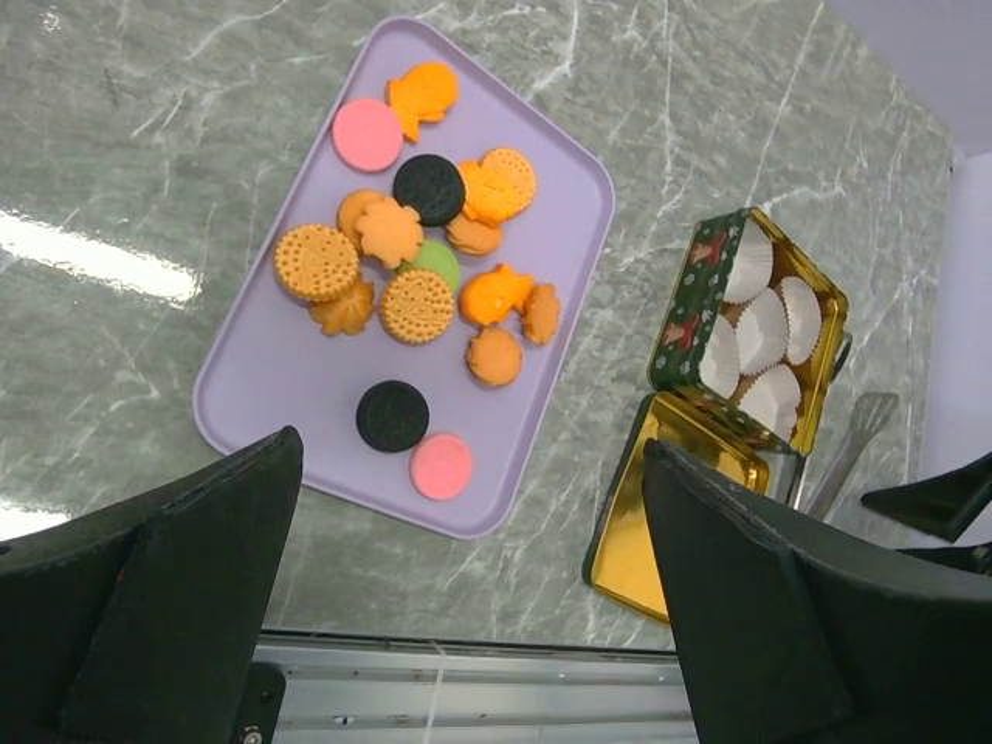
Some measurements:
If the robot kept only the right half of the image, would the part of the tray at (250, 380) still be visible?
no
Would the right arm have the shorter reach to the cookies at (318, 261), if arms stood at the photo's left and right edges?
no
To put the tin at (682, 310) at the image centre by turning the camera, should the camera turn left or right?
right
